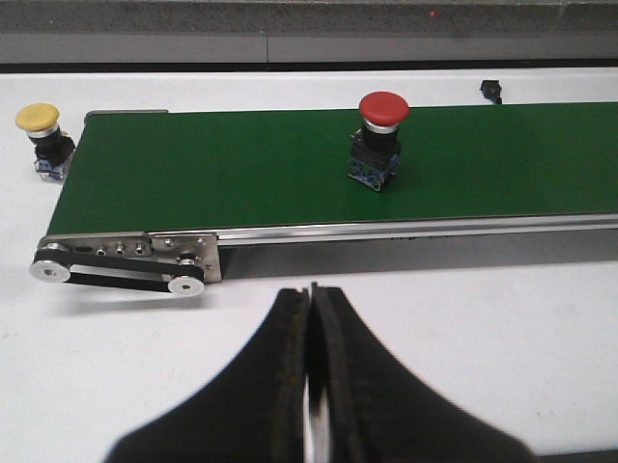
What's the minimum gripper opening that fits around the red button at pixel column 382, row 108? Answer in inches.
1.5 inches
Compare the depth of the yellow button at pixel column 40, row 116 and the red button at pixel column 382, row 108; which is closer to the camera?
the red button
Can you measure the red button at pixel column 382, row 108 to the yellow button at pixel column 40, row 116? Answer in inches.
12.7 inches
